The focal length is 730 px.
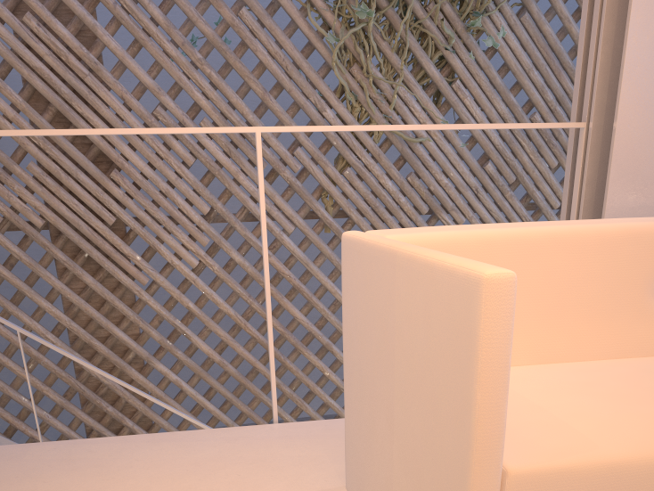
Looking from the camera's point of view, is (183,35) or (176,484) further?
(183,35)

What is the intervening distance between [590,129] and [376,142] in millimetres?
1523

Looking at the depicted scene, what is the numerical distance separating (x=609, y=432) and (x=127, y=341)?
7.42 feet

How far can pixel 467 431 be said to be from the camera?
21.7 inches

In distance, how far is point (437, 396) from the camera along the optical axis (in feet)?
2.03

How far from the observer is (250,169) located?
2758mm

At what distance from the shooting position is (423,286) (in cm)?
66

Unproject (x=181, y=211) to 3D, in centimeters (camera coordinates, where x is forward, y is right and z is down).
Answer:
(276, -50, -10)

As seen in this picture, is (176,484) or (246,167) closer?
(176,484)

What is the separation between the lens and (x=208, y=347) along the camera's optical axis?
9.01 ft

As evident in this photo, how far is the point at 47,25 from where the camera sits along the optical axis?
2.59 metres

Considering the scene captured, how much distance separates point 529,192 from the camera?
10.1ft

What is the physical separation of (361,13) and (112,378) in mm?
1430

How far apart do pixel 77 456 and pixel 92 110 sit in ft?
5.47

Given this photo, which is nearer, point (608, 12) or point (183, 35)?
point (608, 12)

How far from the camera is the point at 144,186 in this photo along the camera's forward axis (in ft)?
8.73

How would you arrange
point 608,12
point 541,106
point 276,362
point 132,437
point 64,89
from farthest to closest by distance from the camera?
point 276,362 > point 541,106 > point 64,89 > point 608,12 > point 132,437

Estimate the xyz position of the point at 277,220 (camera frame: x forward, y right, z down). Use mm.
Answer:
(2801, -173, -75)

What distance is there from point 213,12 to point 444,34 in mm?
1570

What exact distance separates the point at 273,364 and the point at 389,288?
635 mm

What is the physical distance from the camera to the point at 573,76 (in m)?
3.09

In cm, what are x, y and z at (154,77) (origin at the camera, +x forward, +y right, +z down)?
(272, -55, -49)

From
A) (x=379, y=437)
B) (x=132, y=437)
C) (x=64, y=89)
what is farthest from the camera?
(x=64, y=89)
